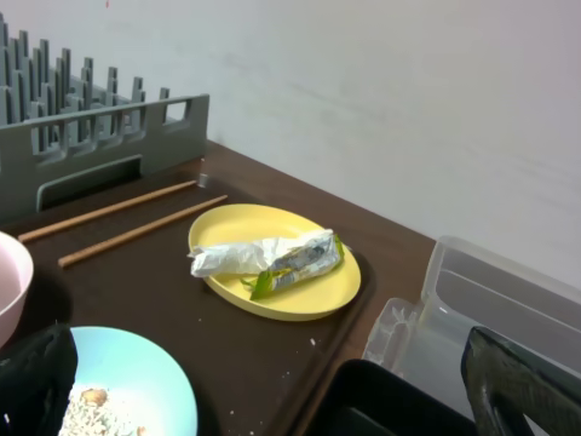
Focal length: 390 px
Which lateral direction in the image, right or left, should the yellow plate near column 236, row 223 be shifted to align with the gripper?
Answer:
right
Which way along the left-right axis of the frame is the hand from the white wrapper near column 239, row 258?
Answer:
right
